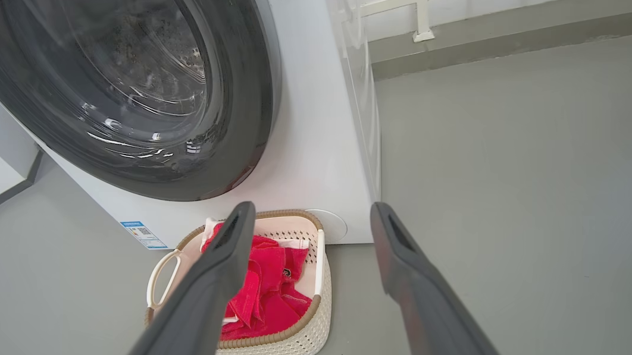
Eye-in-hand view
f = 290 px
Question: At which pixel can you see the white washing machine, and how far away, in centimeters?
Answer: [315, 128], 41.8 centimeters

Question: Locate a cream basket and estimate the distance from the camera (centimeters).
Answer: [309, 330], 39.8 centimeters

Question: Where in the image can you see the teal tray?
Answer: I can't see the teal tray here.

Question: In this picture, how far from the camera is pixel [344, 295]? Tell me briefly.
Answer: Around 53.5 centimeters.

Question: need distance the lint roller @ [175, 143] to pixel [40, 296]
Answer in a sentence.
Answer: No lint roller in view, so I can't say.

Question: Point to the red clothes.
Answer: [274, 294]

Question: Does the gap between the lens and pixel [23, 84] exceed 20 centimeters? Return a boolean.
Answer: true

